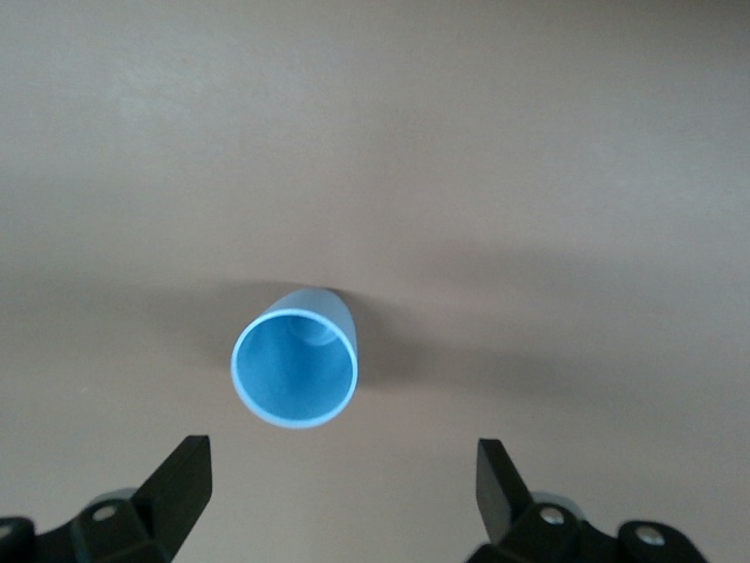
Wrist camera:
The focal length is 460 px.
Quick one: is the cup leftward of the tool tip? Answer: yes
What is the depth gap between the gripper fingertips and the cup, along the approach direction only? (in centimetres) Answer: 20.6
